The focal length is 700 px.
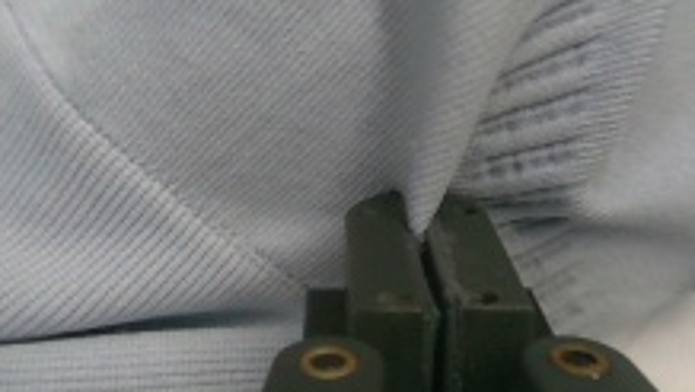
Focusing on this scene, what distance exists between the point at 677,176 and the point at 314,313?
6.0 centimetres

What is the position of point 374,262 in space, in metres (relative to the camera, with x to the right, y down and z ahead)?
(0.003, 0.008, 0.084)

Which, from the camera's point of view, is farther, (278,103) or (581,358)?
(278,103)

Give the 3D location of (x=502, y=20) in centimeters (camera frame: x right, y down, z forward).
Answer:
(2.0, -2.2, 8.9)

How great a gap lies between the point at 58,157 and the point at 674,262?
9.9 cm

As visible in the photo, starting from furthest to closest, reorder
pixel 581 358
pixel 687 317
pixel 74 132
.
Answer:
pixel 687 317 > pixel 74 132 > pixel 581 358

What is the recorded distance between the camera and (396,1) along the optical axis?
0.091 metres

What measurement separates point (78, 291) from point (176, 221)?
0.052 ft

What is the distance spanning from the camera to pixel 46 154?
9.2cm

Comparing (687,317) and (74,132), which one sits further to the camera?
(687,317)

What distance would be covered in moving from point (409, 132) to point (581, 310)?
4.9cm

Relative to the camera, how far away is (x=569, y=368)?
0.068 metres

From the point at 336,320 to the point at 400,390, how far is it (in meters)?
0.013

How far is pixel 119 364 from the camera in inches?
3.63

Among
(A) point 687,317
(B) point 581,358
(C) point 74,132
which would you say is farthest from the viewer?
(A) point 687,317

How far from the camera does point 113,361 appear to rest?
9.2 cm

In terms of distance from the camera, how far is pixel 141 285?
0.093m

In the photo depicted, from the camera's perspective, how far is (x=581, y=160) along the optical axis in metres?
0.097

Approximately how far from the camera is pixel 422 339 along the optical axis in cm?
7.6

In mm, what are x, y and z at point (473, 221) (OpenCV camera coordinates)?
(17, 3, 94)

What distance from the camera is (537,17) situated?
93 mm

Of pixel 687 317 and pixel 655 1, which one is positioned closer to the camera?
pixel 655 1
